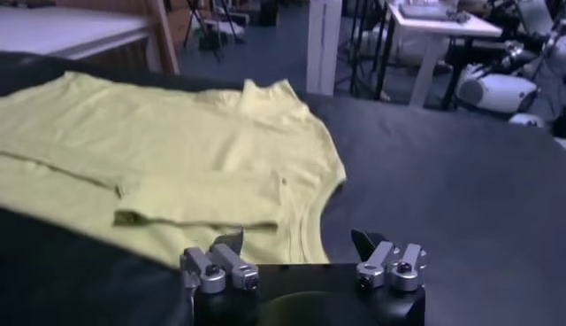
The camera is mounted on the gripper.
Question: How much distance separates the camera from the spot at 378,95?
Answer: Close to 2196 mm.

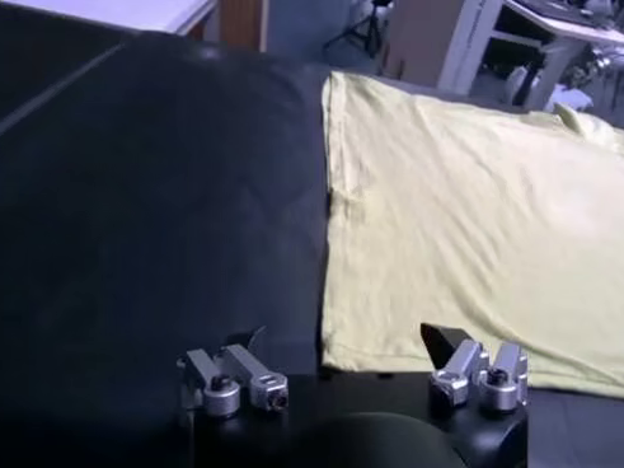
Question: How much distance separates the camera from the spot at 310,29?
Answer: Close to 3563 mm.

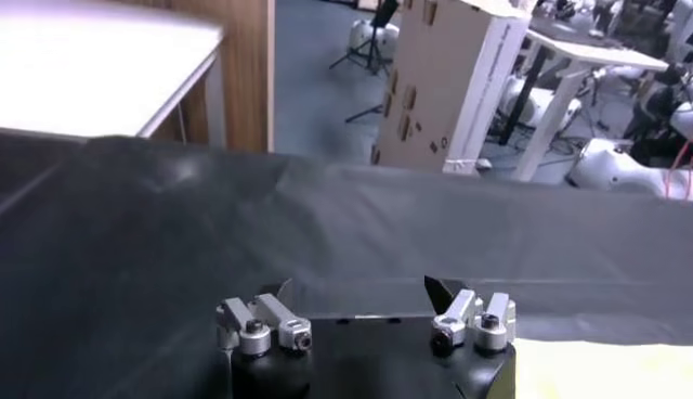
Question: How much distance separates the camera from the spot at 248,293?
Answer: Close to 250 mm.

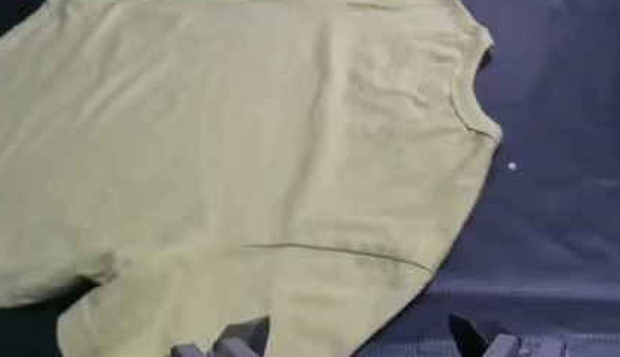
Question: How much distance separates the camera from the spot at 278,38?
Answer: Close to 462 mm.

